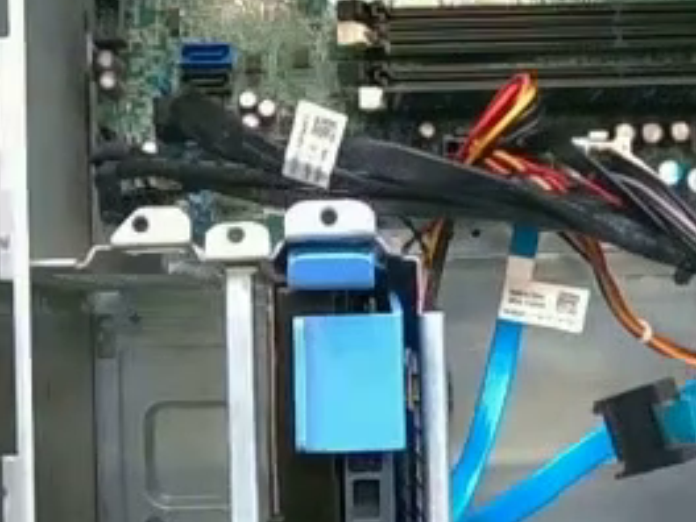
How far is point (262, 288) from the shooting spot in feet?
0.68

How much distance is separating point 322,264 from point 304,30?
167 millimetres

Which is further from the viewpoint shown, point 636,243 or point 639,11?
point 639,11

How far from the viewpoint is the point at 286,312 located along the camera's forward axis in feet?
0.67

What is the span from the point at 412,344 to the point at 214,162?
0.10 meters

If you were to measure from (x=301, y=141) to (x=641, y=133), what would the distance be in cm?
12.8

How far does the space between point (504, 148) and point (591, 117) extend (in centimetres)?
5.4

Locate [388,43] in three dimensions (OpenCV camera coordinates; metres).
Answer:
(0.013, -0.069, 0.337)

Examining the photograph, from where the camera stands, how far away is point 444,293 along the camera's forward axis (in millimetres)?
353

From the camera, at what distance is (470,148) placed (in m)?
0.28

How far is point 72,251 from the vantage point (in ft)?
1.03

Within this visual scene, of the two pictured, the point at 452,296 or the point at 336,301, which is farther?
the point at 452,296

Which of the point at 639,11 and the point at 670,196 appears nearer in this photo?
the point at 670,196

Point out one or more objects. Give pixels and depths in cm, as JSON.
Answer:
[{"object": "disk", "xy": [349, 380], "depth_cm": 20.0}]

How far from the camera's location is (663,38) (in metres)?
0.34

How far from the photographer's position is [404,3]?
34.6 centimetres

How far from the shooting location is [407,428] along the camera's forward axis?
0.679 feet

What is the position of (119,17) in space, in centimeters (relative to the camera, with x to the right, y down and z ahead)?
(-7.3, -7.8, 33.6)
